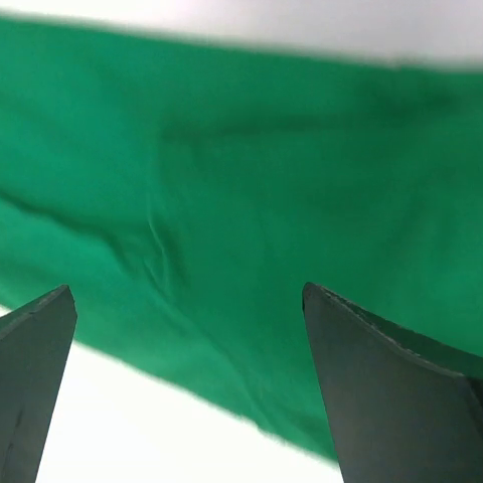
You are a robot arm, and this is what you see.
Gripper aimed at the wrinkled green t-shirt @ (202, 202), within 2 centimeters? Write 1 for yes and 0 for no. 0
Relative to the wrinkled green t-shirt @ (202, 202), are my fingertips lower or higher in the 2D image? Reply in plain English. The fingertips are lower in the 2D image.
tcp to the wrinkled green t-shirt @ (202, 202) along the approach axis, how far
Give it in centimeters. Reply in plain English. The wrinkled green t-shirt @ (202, 202) lies ahead of the gripper tips, along the gripper axis, by 8.5 centimeters.
